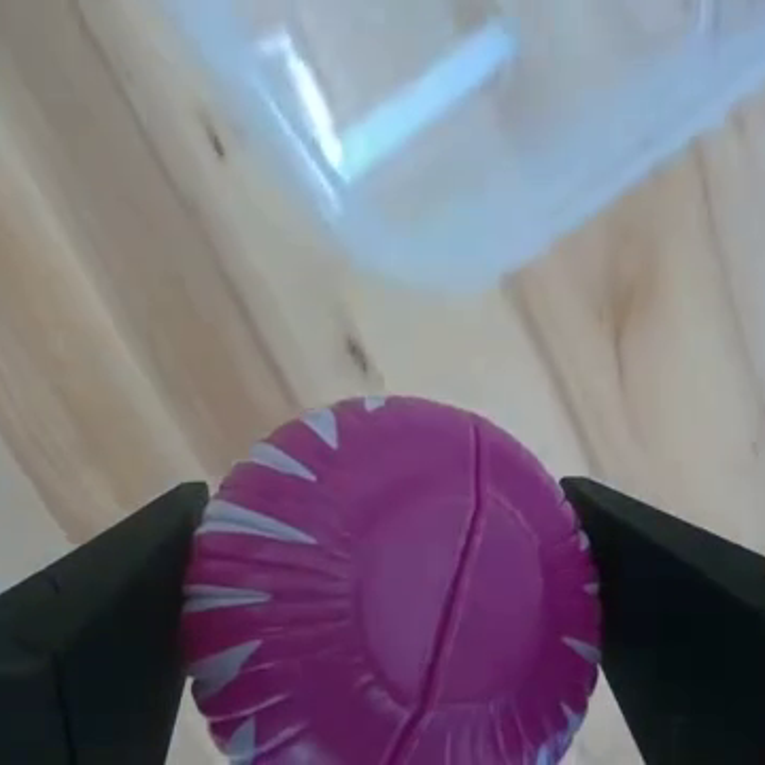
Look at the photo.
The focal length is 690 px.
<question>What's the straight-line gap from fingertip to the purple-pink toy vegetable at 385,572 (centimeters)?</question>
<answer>3.2 centimeters</answer>
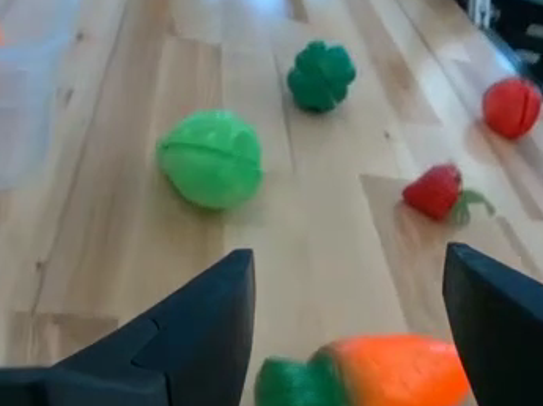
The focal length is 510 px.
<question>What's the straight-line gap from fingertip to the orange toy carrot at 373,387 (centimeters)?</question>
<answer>8.8 centimeters</answer>
